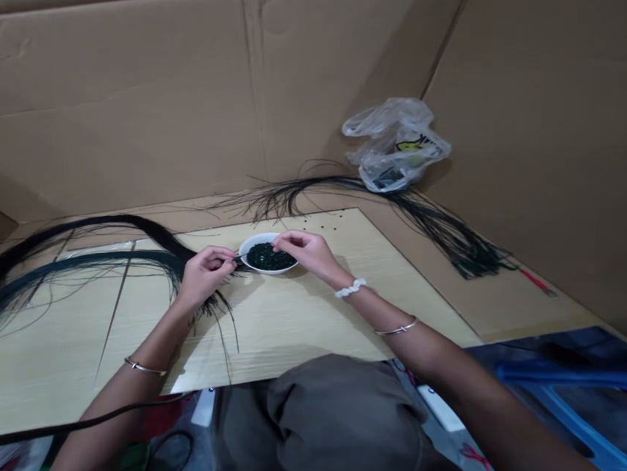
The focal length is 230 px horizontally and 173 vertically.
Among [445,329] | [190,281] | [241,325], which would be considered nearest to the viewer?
[190,281]

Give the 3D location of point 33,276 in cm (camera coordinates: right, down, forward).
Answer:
(-57.9, 11.2, 34.9)

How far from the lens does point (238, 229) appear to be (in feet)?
1.693

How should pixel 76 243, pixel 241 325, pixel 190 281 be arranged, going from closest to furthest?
pixel 190 281
pixel 241 325
pixel 76 243

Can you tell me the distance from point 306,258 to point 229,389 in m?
0.369

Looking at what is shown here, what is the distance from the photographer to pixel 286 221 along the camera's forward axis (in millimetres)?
552

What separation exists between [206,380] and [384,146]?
2.466 feet

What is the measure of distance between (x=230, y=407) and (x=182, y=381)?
0.552ft

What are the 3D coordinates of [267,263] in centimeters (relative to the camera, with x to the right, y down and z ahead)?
(-9.0, 7.2, 43.5)

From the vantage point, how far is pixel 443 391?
0.294m

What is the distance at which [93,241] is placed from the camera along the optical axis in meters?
0.436

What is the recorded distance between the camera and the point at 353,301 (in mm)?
345

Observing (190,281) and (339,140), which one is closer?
(190,281)

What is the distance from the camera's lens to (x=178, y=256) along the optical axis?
0.441 m

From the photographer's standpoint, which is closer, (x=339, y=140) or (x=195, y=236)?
(x=195, y=236)

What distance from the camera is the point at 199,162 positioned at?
528 millimetres

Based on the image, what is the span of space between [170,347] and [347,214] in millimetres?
496

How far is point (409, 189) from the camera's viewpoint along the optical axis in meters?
0.670

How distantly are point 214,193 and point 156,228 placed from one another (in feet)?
0.697

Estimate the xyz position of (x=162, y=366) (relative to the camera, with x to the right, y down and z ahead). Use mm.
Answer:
(-192, 228, 251)

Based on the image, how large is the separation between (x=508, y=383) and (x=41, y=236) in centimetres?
157.4

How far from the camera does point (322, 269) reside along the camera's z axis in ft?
1.116

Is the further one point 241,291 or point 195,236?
point 195,236
